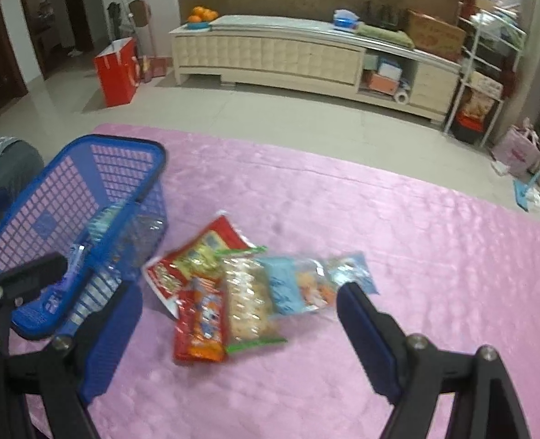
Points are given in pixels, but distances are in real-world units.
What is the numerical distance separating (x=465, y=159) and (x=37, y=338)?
5.941 feet

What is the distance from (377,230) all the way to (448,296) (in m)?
0.155

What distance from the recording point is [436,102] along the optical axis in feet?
4.439

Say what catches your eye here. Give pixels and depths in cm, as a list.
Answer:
- blue plastic lattice basket (74,212): 35.7 cm

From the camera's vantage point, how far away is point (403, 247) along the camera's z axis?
0.398 meters

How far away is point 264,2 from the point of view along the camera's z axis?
1433 millimetres

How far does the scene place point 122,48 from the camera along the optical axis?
127.9cm

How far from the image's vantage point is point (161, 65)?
1.785m

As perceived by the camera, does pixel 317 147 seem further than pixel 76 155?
Yes

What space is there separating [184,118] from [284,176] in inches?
44.33

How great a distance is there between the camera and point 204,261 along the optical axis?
357 millimetres

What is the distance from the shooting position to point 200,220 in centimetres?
41.2

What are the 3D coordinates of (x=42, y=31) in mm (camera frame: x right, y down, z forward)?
(-3125, -2658, 2280)

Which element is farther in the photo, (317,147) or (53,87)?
(53,87)

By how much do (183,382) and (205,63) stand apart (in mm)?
1716

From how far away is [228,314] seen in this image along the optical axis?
31.0 centimetres

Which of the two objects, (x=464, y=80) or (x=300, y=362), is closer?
(x=300, y=362)

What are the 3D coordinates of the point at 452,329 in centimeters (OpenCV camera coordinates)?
(26.0, 15.4, 31.1)
